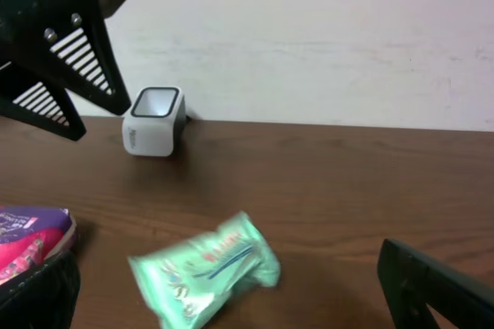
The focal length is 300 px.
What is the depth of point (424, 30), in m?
0.479
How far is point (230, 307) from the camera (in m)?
0.262
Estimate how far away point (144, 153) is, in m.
0.499
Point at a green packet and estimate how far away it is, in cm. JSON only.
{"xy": [202, 286], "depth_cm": 24.9}
